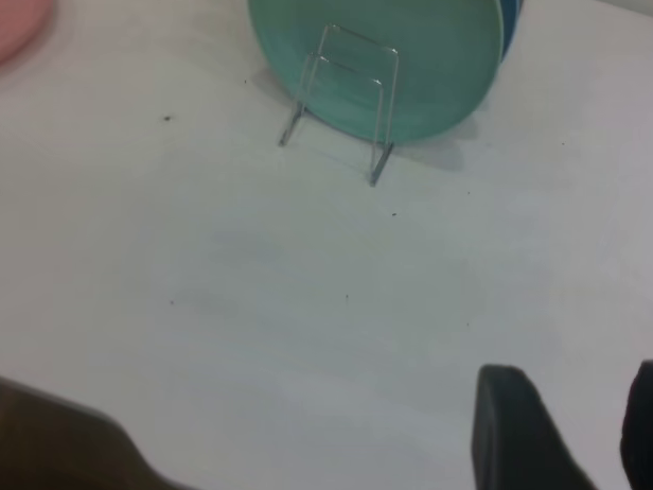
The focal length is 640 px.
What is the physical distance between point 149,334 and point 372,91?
0.26 metres

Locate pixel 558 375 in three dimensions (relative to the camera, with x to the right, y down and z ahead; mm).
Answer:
(163, 92, 458)

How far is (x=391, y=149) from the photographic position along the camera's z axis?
1.798 ft

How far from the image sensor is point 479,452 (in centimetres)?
12.1

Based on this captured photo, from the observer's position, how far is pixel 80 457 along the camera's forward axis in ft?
1.36

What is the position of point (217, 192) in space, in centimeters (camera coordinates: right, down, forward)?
(-8.5, -4.1, 50.5)

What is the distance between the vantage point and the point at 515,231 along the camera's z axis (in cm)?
52.0

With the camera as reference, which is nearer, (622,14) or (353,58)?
(353,58)

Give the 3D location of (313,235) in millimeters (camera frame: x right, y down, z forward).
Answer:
(-10, -7, 494)

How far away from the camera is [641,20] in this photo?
2.236ft

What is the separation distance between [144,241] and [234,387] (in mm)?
131

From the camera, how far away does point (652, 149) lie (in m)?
0.59

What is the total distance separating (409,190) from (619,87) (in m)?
0.25

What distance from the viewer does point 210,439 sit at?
406 mm

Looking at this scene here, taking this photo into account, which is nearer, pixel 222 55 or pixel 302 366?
pixel 302 366

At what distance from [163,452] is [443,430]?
180 millimetres

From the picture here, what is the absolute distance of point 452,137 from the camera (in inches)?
22.25

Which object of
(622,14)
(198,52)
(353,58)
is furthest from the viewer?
(622,14)

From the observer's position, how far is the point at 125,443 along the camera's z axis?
0.40m

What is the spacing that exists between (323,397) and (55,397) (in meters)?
0.17

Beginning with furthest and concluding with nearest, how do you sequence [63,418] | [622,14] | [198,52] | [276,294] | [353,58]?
[622,14]
[198,52]
[353,58]
[276,294]
[63,418]

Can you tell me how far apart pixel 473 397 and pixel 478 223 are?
0.479ft
